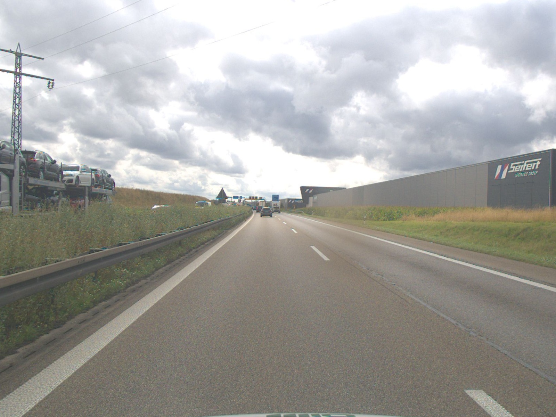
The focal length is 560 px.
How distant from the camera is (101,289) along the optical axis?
9287 mm

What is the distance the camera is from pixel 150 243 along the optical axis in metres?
13.0

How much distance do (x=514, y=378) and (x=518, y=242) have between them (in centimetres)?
2018

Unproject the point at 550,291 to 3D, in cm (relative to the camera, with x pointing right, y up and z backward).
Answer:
(519, -151, -1066)

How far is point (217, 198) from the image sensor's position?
58.0 m

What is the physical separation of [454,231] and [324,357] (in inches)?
1107

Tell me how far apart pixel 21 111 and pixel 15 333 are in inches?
2248

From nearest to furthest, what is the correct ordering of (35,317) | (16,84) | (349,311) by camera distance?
1. (35,317)
2. (349,311)
3. (16,84)

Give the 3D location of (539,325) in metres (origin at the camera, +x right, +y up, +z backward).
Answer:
(3.54, -1.51, -7.58)

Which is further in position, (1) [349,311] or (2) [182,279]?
(2) [182,279]

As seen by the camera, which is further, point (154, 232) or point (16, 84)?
point (16, 84)

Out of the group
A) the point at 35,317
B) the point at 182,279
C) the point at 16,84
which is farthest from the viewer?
the point at 16,84

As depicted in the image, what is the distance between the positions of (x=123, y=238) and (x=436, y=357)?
855 cm

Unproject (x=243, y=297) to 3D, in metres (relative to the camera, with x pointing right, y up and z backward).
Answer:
(-0.60, -1.46, -9.64)

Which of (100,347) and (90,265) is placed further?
(90,265)

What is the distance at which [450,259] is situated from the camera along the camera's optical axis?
17.4 meters

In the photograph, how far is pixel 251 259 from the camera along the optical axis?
16.5 meters

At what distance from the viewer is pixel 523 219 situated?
30.4 metres

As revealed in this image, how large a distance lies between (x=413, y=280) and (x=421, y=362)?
6.74 metres

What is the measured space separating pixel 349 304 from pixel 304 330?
2.06 metres

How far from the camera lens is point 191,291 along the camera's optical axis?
10.3 meters

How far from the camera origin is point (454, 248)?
22.1 m

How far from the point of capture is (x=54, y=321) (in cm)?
714
